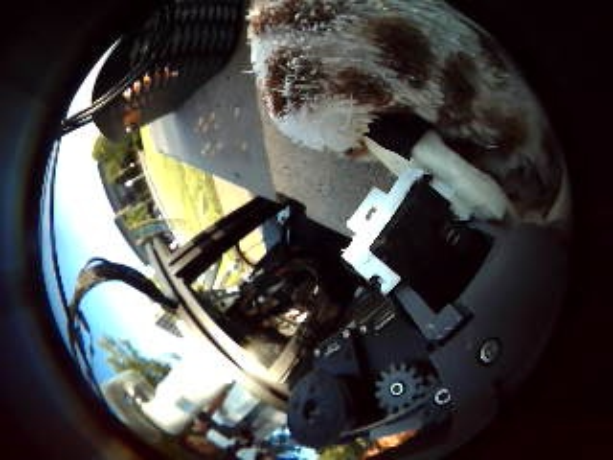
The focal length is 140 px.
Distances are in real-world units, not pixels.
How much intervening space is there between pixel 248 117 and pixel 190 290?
283mm

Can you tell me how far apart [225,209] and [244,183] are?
64.64 inches

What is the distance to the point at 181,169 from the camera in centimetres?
177.5

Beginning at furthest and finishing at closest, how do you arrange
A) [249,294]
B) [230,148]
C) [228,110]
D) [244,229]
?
[249,294] > [244,229] > [230,148] > [228,110]

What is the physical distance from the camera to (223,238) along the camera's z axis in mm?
250

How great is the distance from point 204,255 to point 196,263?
19 millimetres

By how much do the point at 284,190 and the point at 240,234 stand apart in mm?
177

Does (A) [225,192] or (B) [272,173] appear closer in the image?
(B) [272,173]

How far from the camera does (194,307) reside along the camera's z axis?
182 millimetres

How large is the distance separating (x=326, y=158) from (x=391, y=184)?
54mm

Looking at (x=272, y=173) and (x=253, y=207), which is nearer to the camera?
(x=272, y=173)

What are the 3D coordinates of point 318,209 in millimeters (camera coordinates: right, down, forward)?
(14, -17, 149)

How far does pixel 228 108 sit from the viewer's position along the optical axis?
0.401 feet

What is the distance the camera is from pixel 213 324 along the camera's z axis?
0.563ft

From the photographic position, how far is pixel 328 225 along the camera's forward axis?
15.5 cm

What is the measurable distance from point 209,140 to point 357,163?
215 mm

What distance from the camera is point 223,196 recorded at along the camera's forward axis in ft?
4.706

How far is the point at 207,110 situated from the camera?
13.8 cm

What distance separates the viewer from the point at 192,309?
179 mm

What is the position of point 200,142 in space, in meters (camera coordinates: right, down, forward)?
(-0.180, -0.142, 0.191)

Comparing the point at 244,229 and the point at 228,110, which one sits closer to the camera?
the point at 228,110

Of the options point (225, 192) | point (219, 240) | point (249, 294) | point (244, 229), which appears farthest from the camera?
point (225, 192)

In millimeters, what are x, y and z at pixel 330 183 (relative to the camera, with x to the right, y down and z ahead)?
(21, -37, 122)
